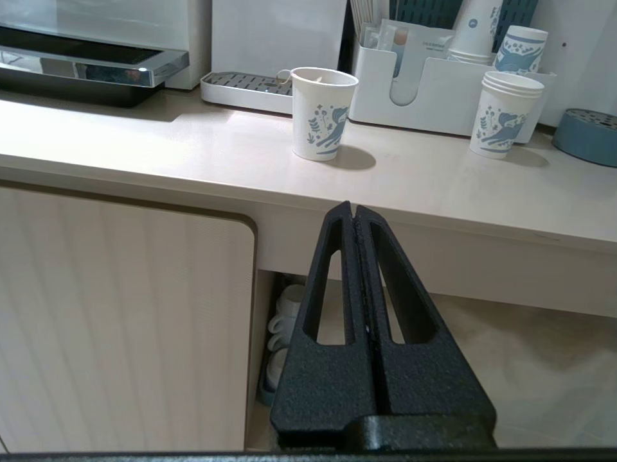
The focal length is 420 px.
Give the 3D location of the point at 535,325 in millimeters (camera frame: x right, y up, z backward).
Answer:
(380, -159, -695)

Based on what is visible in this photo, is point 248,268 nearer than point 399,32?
Yes

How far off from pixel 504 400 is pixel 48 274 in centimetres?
70.2

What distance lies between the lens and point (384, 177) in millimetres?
468

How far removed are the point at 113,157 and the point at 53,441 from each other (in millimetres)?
542

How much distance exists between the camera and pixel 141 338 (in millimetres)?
533

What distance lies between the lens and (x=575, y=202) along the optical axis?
0.48 m

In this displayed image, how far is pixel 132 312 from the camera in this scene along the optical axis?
50.8 centimetres

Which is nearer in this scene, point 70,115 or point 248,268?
point 248,268

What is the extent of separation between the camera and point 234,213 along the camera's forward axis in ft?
1.42

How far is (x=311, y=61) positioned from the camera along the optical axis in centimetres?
64.0

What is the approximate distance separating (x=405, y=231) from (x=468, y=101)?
27.6cm

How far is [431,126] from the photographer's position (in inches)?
24.02

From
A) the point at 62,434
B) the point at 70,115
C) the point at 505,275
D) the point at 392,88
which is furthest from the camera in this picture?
the point at 62,434

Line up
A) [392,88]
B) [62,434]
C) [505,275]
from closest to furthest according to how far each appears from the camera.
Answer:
[505,275], [392,88], [62,434]

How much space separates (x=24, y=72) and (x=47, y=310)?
0.969 ft

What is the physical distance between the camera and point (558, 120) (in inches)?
26.67

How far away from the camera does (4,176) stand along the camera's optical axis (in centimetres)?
42.8

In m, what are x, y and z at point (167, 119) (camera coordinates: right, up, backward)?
(-0.177, 0.141, -0.537)

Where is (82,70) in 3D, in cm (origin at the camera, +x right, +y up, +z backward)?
(-26.5, 18.8, -50.1)

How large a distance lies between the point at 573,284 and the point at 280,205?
328 millimetres

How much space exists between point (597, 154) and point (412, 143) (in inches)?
10.83
